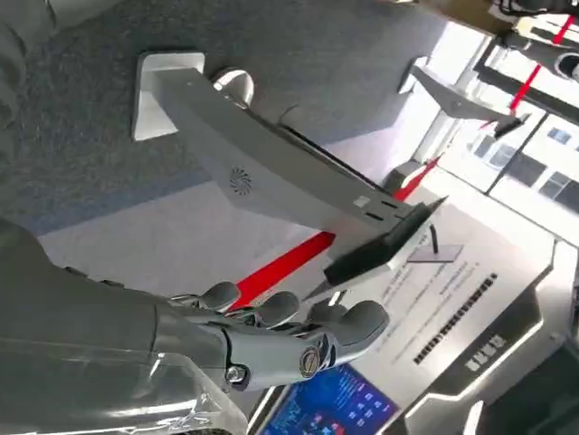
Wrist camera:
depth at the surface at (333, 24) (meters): 2.100
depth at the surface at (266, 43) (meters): 1.745
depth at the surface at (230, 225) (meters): 2.501
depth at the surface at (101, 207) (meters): 1.526
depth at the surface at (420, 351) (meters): 5.354
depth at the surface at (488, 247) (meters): 4.607
